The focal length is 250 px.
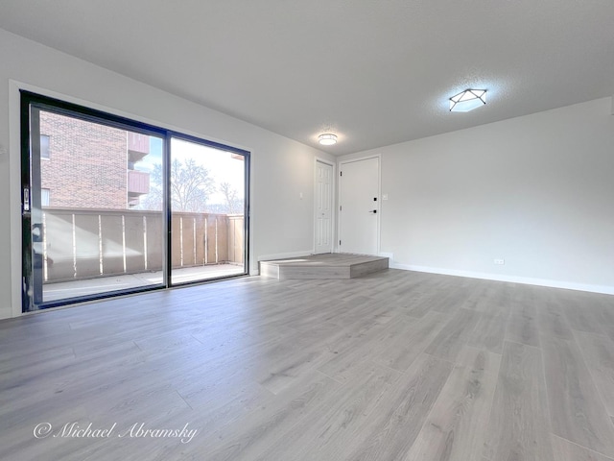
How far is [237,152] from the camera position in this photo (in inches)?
169

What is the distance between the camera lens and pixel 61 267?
281 cm

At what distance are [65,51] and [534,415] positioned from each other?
15.7ft

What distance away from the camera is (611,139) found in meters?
3.42

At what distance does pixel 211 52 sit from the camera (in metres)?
2.58

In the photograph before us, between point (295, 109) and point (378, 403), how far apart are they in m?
3.81

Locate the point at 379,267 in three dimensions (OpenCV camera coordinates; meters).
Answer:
(1.52, 0.77, 5.20)

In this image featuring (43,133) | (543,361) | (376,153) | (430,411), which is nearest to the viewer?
(430,411)

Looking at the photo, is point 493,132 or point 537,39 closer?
point 537,39

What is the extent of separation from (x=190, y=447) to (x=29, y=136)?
3291mm

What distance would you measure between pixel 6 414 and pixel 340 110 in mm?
4295

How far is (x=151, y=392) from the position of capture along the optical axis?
134cm

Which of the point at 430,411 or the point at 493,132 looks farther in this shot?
the point at 493,132

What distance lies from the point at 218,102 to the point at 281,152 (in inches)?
63.7

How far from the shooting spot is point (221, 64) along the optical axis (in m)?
2.78

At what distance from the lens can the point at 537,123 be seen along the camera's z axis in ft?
12.8

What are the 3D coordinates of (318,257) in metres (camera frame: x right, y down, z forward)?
(0.26, 0.59, 5.34)

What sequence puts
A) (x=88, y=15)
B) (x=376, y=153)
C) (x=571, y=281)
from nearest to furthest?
(x=88, y=15) < (x=571, y=281) < (x=376, y=153)

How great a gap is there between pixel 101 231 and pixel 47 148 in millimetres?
1007

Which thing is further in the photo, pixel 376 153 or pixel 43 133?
pixel 376 153

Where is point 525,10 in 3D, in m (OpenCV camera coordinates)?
(1.79, -1.81, 2.04)

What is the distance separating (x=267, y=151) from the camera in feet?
15.6

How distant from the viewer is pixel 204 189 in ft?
13.3
